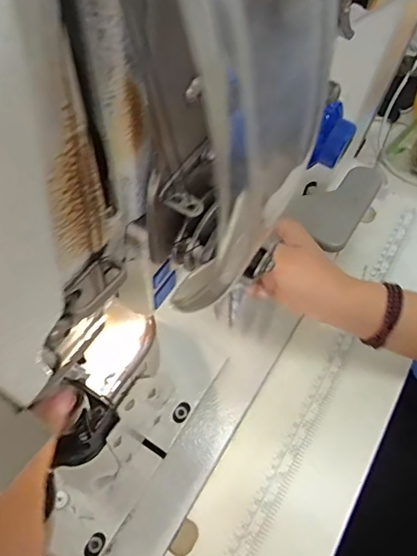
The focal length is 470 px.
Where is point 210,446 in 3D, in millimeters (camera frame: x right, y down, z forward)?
(3, 143, 414)

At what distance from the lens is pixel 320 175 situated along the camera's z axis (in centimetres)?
44.4

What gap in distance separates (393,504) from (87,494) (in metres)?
0.306

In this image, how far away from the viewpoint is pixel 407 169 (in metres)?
0.557

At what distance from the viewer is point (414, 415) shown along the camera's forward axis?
56.2 cm

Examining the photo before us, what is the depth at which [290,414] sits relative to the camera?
42.4 cm

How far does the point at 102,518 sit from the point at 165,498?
0.162ft

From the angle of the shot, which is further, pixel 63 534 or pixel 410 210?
pixel 410 210

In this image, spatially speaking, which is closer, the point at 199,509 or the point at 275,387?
the point at 199,509

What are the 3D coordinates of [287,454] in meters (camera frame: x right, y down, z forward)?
(0.067, 0.149, 0.407)

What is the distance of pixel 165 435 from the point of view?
0.409 metres

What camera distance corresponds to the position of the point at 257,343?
0.444 m

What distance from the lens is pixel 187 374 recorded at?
1.424 feet

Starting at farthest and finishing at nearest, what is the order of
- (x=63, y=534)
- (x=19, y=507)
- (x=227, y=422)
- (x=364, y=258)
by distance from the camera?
(x=364, y=258), (x=227, y=422), (x=63, y=534), (x=19, y=507)

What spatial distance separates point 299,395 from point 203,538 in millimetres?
139

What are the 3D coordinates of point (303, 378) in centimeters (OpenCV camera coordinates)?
(8.8, 9.2, 44.1)

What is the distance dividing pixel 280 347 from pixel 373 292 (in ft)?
0.357

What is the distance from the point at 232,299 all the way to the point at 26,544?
0.222 meters

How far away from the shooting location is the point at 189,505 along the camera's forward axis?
396mm

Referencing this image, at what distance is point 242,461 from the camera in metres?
0.409

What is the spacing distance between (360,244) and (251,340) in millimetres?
171

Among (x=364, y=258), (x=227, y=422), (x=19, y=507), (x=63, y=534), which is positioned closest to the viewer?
(x=19, y=507)

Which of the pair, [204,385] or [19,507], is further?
[204,385]
